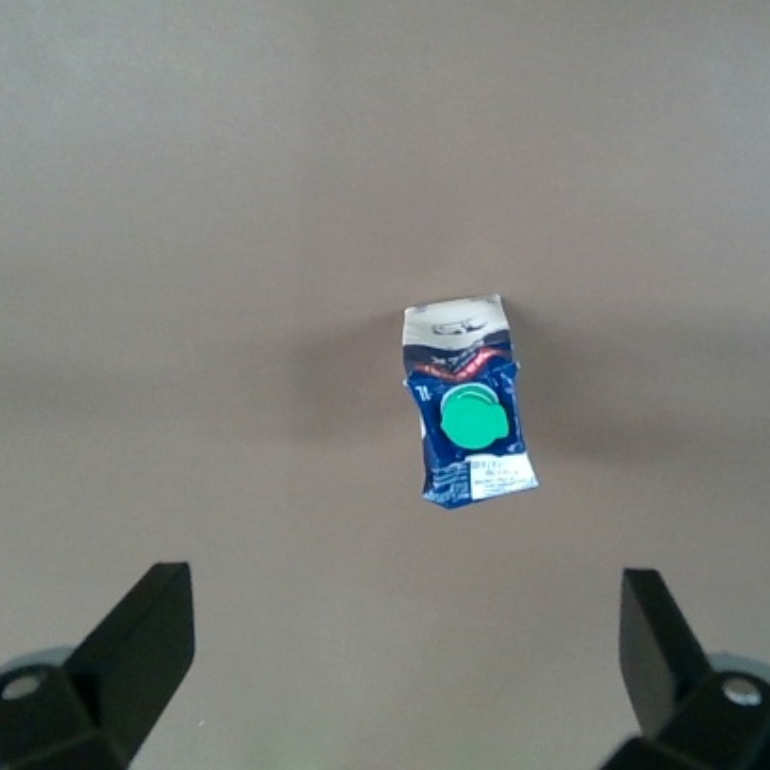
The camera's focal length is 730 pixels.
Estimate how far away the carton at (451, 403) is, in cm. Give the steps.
True size: about 5.2 cm
Edges: (418, 409), (514, 393)
Size in the image = sqrt((514 - 418)^2 + (409 - 393)^2) = 97 px
Depth = focal length * true size / size in the image = 730 * 5.2 / 97 = 39.1 cm
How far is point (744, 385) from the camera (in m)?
0.59
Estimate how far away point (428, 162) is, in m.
0.54
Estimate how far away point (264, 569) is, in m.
0.61
